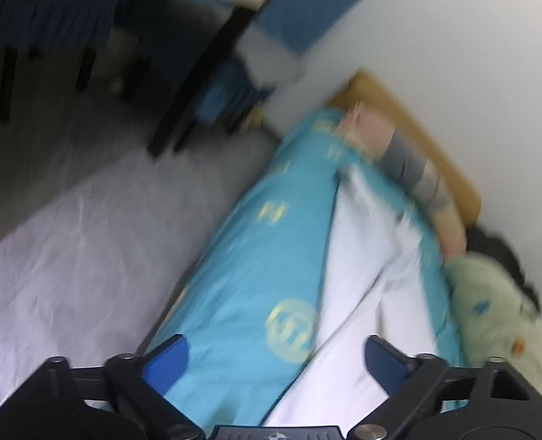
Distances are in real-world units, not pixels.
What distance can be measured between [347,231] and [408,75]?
1002mm

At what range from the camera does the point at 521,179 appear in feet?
3.84

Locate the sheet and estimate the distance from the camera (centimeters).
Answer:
[257, 264], 40.9 centimeters

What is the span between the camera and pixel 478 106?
1121 mm

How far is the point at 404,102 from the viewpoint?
1238 mm

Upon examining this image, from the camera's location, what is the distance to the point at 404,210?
0.90 metres

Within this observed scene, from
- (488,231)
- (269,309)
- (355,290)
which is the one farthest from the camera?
(488,231)

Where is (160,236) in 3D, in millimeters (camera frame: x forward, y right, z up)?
(827, -297, -38)

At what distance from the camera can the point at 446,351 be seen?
605mm

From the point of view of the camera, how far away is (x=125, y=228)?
77.0 cm

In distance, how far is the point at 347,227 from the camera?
0.56 meters

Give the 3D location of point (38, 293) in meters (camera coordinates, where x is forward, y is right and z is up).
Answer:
(0.536, -0.495, -0.137)

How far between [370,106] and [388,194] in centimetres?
45.4

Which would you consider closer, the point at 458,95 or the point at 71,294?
the point at 71,294

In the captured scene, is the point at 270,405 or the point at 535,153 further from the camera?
the point at 535,153

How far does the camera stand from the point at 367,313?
459 mm

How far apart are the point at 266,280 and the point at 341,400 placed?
0.17 metres

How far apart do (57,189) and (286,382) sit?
74.0 cm
